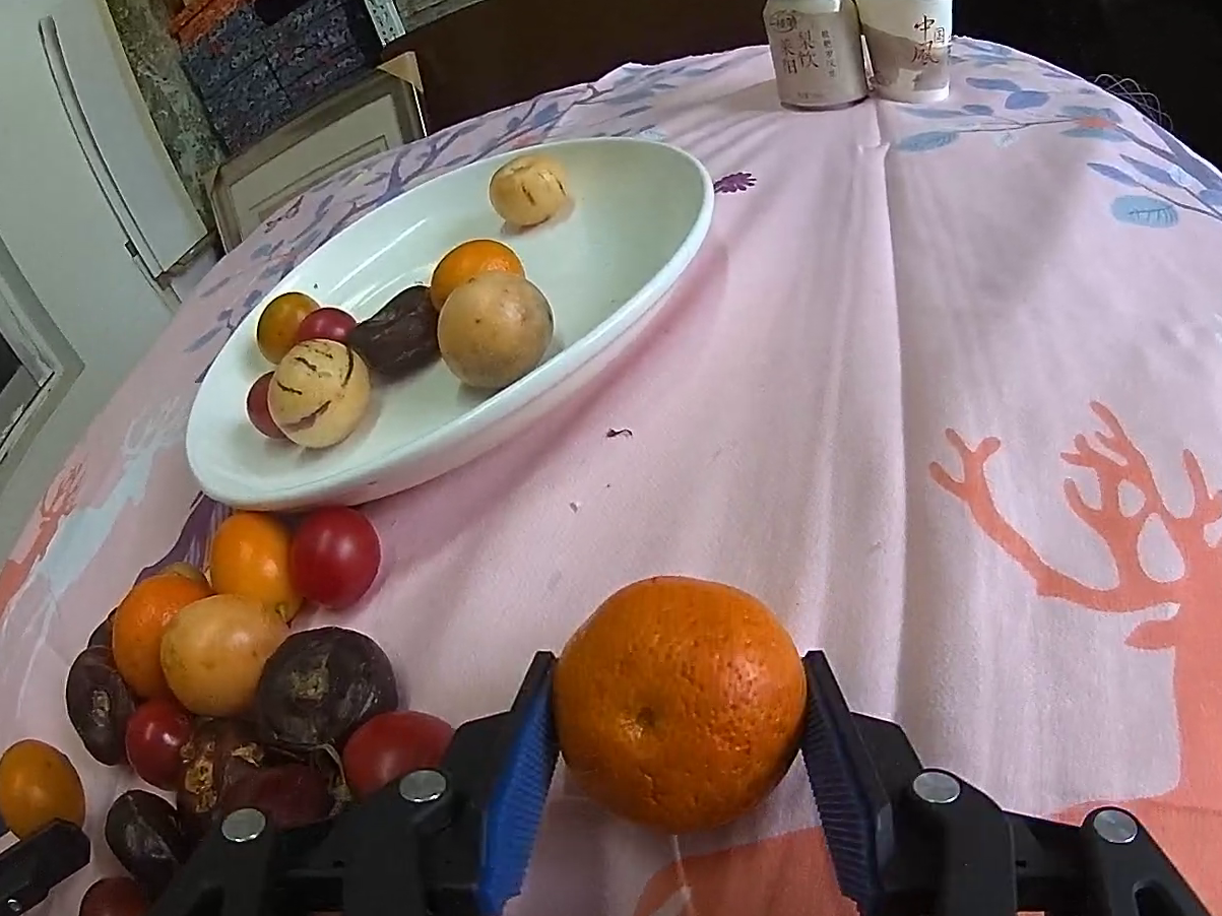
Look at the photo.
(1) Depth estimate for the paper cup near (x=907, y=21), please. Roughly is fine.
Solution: 11 inches
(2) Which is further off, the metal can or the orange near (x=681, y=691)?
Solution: The metal can
